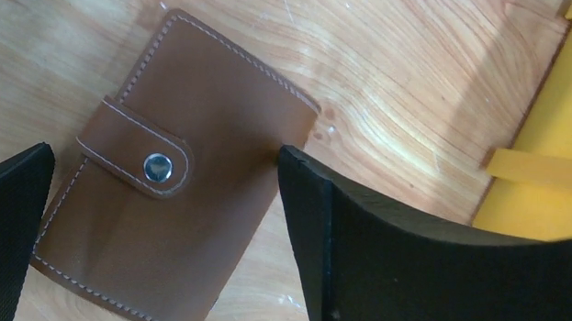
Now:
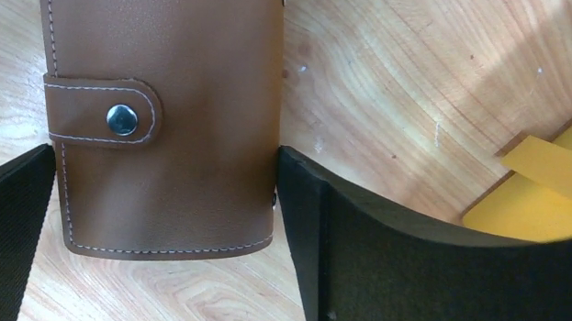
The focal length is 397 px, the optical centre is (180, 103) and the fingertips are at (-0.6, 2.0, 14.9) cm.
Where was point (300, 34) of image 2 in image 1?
[324, 102]
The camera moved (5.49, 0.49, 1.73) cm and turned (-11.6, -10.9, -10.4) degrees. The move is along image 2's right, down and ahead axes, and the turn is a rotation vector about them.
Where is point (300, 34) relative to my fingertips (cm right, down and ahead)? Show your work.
In image 1: (324, 102)
Lens distortion: small
Without the rotation = (324, 102) rotated by (11.6, 10.9, 10.4) degrees = (425, 53)
Shift in x = 425 − 300 = 125 px
Pixels from centre = 425 − 180 = 245 px
Depth = (focal length × move right − pixels from centre × move ahead) ÷ shift = (397 × 5.49 − 245 × 1.73) ÷ 125 = (2179.53 − 423.85) ÷ 125 = 1755.68 ÷ 125 = 14.0 cm
Right of the camera = (x − centre x) × depth ÷ focal length = (300 − 180) × 14.0 ÷ 397 = 4.2 cm
Down from the camera = (y − centre y) × depth ÷ focal length = (34 − 103) × 14.0 ÷ 397 = -2.4 cm
From the fingertips = (right, down, depth) − fingertips = (4.2, -2.4, 14.0) − (-0.6, 2.0, 14.9) = (4.8, -4.4, -0.9) cm
Would closing now pinch that exact spot? no
